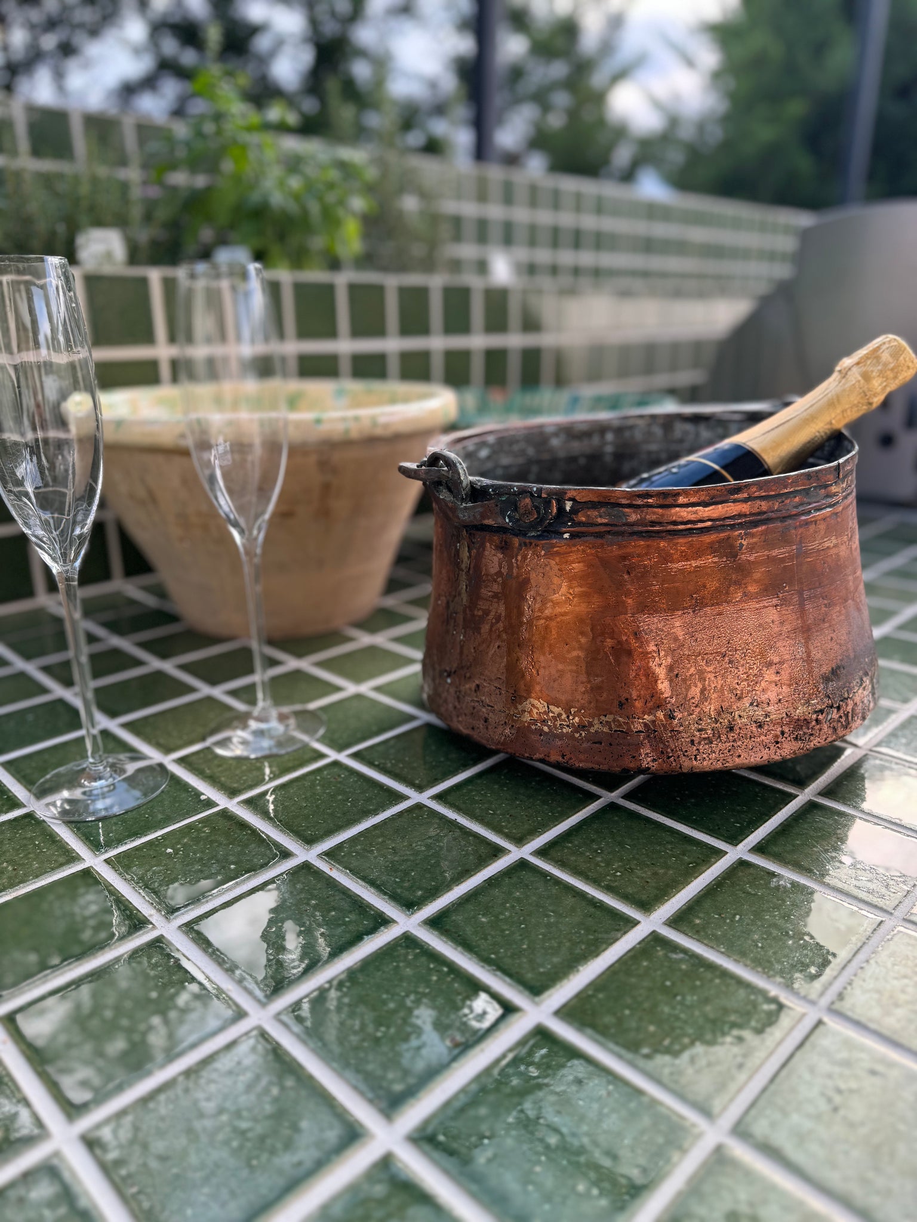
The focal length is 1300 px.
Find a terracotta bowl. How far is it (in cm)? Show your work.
Pixel: (308, 510)
Edges: (122, 524), (416, 485)
Size in the image = sqrt((416 - 122)**2 + (524 - 485)**2) = 297 px
Physical size ~ 19.0 cm
Depth = focal length * physical size / size in the image = 1300 * 19.0 / 297 = 83.2 cm
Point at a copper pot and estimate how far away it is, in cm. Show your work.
Pixel: (642, 595)
Edges: (433, 558), (870, 635)
Size in the image = sqrt((870 - 433)**2 + (635 - 558)**2) = 444 px
Physical size ~ 20.3 cm
Depth = focal length * physical size / size in the image = 1300 * 20.3 / 444 = 59.4 cm
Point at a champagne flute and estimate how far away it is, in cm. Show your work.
Pixel: (240, 461)
Edges: (218, 263), (269, 754)
Size in the image = sqrt((269 - 218)**2 + (754 - 263)**2) = 494 px
Physical size ~ 26.0 cm
Depth = focal length * physical size / size in the image = 1300 * 26.0 / 494 = 68.4 cm
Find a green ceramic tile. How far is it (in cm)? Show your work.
Pixel: (682, 1020)
Edges: (587, 987), (771, 1049)
Size in the image = sqrt((771 - 587)**2 + (1049 - 987)**2) = 194 px
Physical size ~ 7.4 cm
Depth = focal length * physical size / size in the image = 1300 * 7.4 / 194 = 49.6 cm
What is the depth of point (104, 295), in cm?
92.0
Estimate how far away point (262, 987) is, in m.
0.513
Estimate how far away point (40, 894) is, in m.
0.568
